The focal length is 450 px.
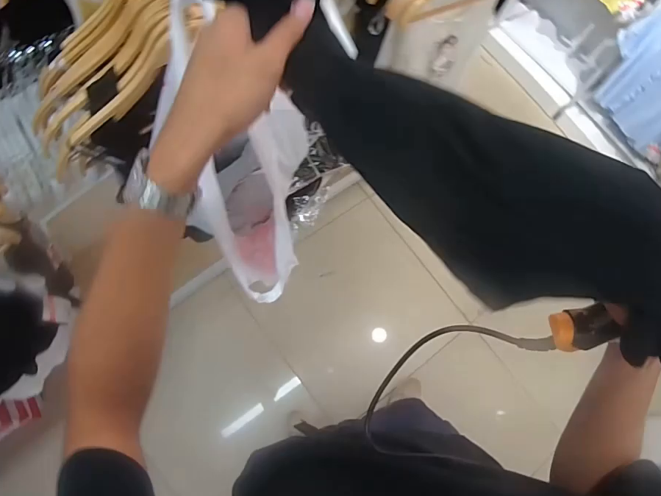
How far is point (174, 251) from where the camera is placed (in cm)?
33.2

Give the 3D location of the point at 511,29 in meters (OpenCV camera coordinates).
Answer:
(0.749, -0.952, 1.671)

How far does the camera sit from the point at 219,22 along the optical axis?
0.856ft

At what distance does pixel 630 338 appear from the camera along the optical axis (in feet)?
0.650

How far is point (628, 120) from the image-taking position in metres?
1.421

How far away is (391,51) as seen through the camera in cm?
77.8

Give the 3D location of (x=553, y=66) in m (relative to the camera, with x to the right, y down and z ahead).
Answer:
(0.910, -0.772, 1.613)

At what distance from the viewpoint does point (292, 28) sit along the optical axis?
28.2 centimetres

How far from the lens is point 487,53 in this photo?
69.84 inches

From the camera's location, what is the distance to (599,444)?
0.327 m

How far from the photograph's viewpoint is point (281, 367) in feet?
4.533
